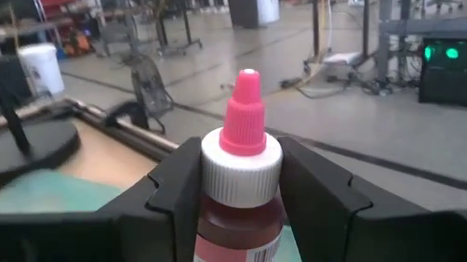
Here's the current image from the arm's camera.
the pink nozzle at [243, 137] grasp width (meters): 0.011
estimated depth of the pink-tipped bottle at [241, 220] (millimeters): 90
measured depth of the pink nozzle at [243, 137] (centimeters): 8.8
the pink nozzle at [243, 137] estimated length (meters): 0.025
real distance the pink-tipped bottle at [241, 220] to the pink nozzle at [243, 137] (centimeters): 2.5
